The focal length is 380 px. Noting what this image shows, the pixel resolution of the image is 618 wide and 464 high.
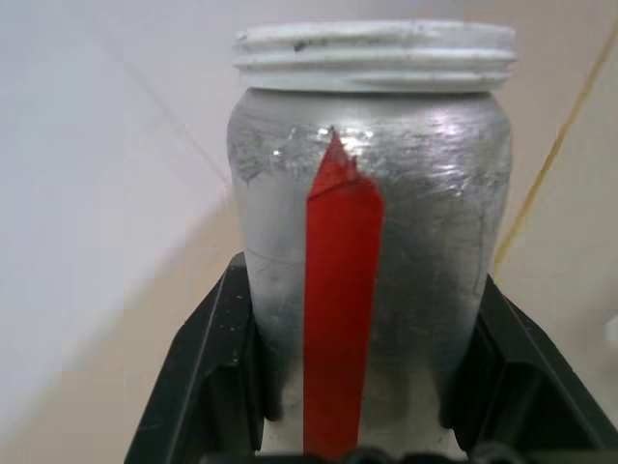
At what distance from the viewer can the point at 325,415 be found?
63 millimetres

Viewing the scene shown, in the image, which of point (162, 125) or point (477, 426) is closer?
point (477, 426)

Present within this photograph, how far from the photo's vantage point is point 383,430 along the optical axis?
0.217 ft

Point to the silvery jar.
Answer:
[372, 251]

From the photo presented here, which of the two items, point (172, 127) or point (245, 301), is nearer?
point (245, 301)

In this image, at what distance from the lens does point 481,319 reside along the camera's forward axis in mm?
65

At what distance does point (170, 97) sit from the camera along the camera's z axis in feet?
1.598

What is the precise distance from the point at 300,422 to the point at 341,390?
0.013 meters

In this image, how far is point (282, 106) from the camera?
56 millimetres

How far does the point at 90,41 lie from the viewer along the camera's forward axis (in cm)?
42.8

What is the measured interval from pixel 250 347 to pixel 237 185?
0.027 metres

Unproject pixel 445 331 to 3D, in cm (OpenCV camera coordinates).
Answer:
(2.1, 1.5, 5.9)

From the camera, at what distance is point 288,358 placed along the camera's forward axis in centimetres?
6.3

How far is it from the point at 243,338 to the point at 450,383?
1.45 inches

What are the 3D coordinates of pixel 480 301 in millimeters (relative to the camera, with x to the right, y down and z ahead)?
(29, 11, 64)

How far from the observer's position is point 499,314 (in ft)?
0.215
